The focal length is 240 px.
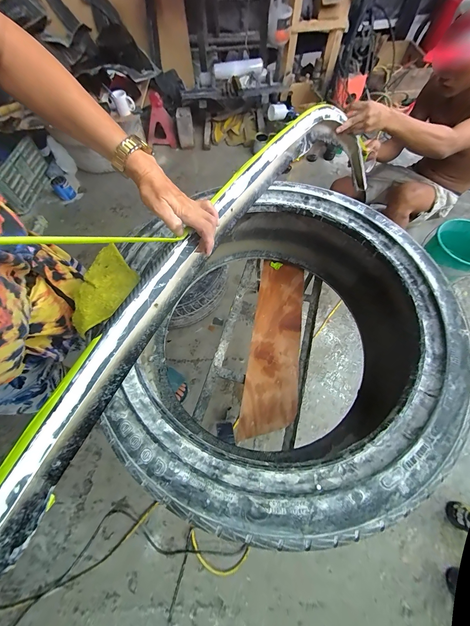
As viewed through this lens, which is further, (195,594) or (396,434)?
(195,594)

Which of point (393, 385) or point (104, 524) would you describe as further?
point (104, 524)

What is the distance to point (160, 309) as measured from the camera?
0.405 meters

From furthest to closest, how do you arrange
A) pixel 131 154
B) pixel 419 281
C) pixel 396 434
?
pixel 419 281, pixel 396 434, pixel 131 154

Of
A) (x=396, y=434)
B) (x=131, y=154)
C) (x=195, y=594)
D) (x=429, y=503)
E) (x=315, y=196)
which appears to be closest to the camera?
(x=131, y=154)

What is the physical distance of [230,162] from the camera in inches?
77.34

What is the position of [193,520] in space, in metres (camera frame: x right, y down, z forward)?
(-0.053, 0.259, 0.326)

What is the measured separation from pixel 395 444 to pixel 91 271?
558 millimetres

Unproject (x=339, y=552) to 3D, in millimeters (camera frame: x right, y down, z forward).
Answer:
(378, 866, 963)

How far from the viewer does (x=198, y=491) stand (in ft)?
1.076

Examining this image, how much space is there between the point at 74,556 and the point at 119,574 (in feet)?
0.597

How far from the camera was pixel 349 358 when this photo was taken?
1242 mm

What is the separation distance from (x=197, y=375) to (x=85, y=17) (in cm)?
259.1

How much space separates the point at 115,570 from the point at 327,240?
136.6 centimetres

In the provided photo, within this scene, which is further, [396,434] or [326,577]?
[326,577]

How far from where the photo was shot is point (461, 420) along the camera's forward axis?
357 mm

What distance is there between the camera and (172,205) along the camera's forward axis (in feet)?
1.081

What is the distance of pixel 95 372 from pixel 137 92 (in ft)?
6.693

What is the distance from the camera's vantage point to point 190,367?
4.043 feet

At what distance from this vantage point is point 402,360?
0.595 metres

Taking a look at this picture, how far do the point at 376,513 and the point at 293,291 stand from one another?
51.5cm

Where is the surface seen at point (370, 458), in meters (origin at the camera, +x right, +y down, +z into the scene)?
(0.182, 0.193, 0.347)

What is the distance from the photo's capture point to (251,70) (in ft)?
5.894
